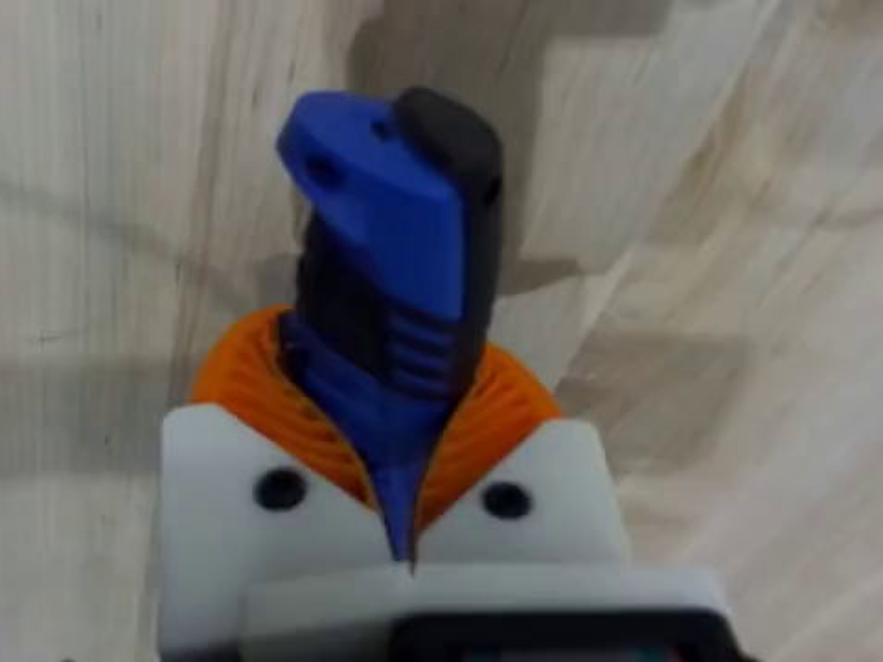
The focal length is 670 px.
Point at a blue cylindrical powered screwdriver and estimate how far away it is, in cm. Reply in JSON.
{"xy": [385, 306], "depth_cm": 15.6}
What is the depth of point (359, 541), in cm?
13.4
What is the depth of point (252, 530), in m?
0.135
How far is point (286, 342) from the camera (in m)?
0.175
